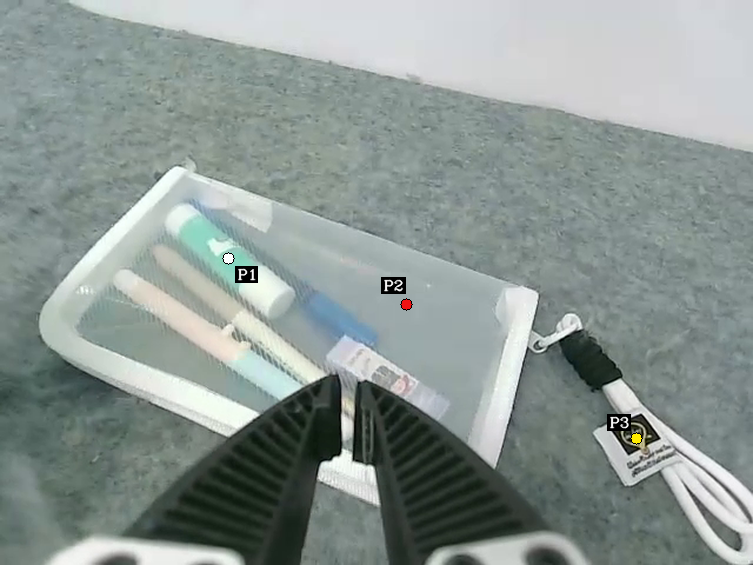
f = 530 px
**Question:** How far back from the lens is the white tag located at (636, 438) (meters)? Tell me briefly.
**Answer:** It's roughly 0.254 m from the lens.

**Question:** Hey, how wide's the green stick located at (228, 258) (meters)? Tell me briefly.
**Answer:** I'd estimate 0.021 m.

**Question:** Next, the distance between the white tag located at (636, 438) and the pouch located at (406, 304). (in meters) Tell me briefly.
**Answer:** 0.130 m

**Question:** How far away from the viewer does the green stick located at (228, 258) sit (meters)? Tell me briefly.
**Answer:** Close to 0.290 m.

